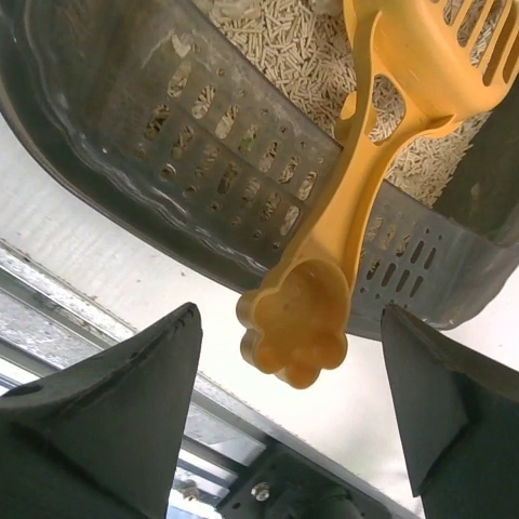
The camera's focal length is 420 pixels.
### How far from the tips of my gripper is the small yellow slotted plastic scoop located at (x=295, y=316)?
It measures 0.003 m.

